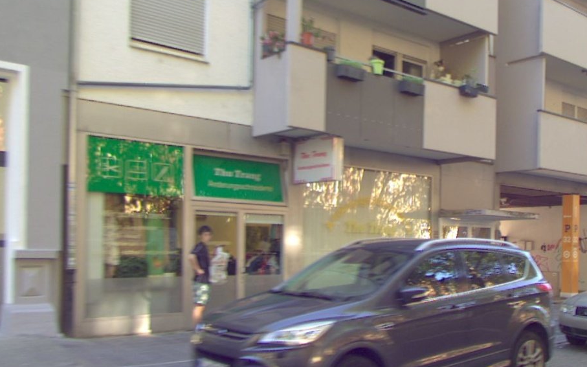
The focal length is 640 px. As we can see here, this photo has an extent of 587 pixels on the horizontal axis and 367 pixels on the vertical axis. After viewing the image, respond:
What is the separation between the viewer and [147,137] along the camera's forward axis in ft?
36.8

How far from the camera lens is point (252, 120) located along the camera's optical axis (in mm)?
12405

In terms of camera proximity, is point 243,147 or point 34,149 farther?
point 243,147

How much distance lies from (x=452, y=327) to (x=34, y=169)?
266 inches

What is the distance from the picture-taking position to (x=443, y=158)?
15.5 meters

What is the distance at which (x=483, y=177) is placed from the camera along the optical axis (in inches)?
656

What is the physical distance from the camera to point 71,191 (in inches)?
402

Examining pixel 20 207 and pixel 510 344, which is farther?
pixel 20 207

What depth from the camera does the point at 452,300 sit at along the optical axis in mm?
6153

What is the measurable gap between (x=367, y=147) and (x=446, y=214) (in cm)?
298

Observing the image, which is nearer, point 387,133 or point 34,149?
point 34,149

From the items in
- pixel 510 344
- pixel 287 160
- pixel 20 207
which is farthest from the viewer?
pixel 287 160

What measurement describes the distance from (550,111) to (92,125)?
35.9 feet

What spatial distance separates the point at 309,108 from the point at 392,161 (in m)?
3.81

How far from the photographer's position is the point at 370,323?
5500 millimetres

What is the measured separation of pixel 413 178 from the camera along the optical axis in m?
15.2

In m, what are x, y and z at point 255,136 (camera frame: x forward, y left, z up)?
(12.47, 0.71, 0.84)

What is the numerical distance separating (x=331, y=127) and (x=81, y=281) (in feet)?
16.1

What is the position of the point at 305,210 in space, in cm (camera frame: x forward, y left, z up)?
(1322, -25, -54)

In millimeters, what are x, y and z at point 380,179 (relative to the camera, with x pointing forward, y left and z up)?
(14550, -1999, 79)

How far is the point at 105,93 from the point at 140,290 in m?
3.18

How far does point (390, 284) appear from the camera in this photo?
5.84 m

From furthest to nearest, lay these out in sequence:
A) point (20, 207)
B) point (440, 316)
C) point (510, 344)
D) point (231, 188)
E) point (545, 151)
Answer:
point (545, 151), point (231, 188), point (20, 207), point (510, 344), point (440, 316)
